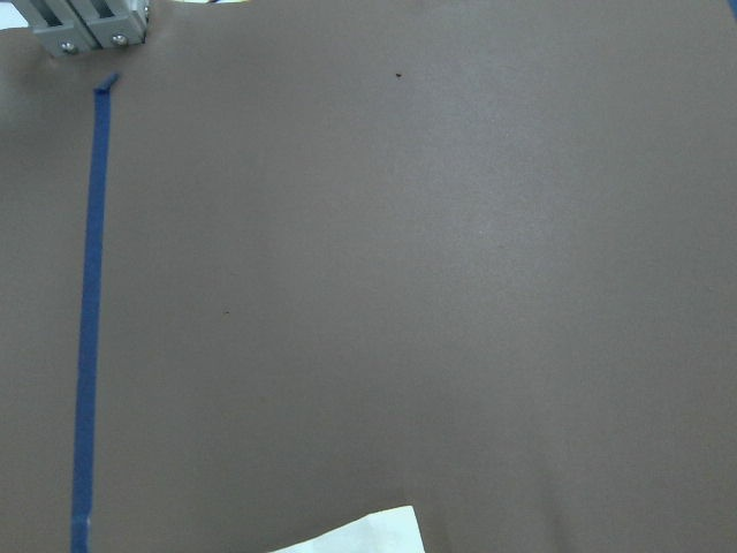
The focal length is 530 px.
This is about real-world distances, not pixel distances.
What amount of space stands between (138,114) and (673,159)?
31.8 centimetres

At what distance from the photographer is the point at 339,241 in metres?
0.295

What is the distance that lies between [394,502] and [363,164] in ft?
0.598

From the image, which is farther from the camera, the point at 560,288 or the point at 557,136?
the point at 557,136

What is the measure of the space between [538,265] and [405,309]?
0.074 meters

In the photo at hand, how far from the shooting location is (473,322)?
0.901 feet

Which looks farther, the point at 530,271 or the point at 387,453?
the point at 530,271

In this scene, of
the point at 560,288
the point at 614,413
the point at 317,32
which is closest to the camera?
the point at 614,413

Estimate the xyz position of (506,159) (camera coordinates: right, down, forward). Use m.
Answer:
(0.078, -0.066, 0.306)

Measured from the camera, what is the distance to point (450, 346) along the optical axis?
271 millimetres

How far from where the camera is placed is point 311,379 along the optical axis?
27.0 cm

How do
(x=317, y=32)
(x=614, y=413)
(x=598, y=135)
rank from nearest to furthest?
(x=614, y=413) → (x=598, y=135) → (x=317, y=32)

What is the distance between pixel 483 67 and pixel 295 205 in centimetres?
14.5

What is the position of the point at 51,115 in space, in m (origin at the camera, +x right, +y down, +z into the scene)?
(-0.201, -0.100, 0.335)

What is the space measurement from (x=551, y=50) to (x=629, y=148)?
0.080 metres

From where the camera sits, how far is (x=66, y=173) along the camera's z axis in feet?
1.050

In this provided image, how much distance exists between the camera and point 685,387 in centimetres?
25.7

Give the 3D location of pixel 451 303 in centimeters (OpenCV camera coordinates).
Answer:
(4.3, 1.5, 27.9)

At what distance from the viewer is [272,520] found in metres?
0.248

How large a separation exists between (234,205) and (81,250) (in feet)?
0.295

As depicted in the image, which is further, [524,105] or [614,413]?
[524,105]

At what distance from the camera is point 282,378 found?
27.1 cm

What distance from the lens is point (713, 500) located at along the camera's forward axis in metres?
0.240
